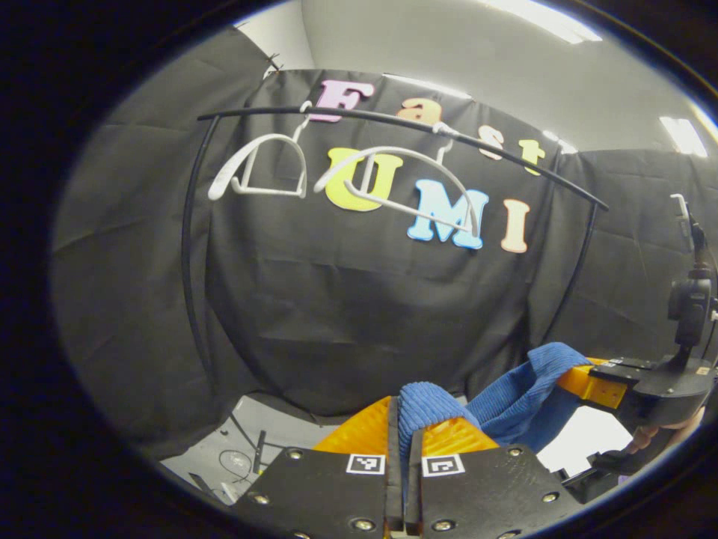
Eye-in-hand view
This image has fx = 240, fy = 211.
i need the depth for the spot at pixel (315, 249)
Answer in millimeters.
958 millimetres
Please determine how far apart the spot at pixel (457, 265) and the spot at pixel (436, 291) are. Answer in millimeters.
171 millimetres
Compute the depth of the spot at pixel (333, 254) in camera coordinates. Answer in millimeters.
968 millimetres
Could you tell me how far apart the spot at pixel (333, 254) and the spot at pixel (315, 249) really are, in millimeters?
75 millimetres
What distance is the spot at pixel (436, 291) from the camera at, in millimeters?
1024 millimetres
For this image, determine the depth of the spot at pixel (268, 400). Answer in millimeters.
969 millimetres
